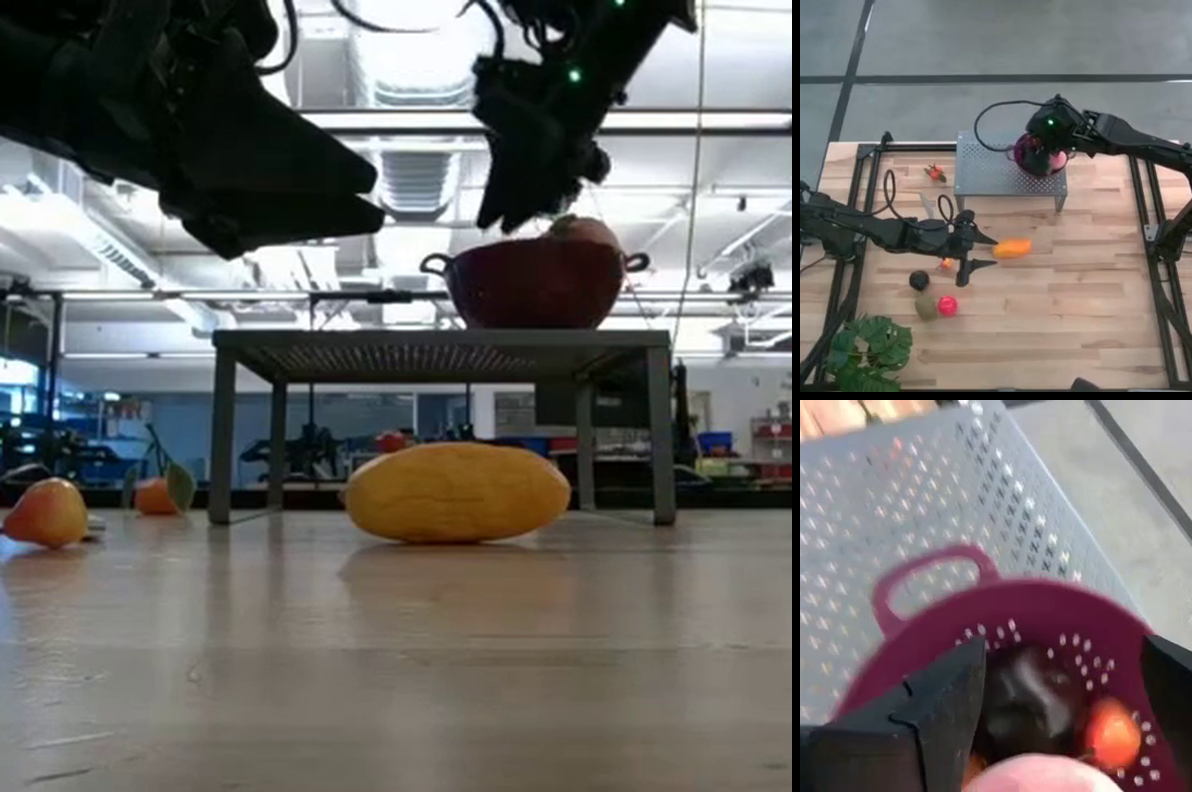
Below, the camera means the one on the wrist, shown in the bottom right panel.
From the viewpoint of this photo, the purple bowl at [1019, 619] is 16.1 cm away.
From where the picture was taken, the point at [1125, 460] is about 160.1 cm away.
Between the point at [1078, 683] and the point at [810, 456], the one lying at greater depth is the point at [810, 456].
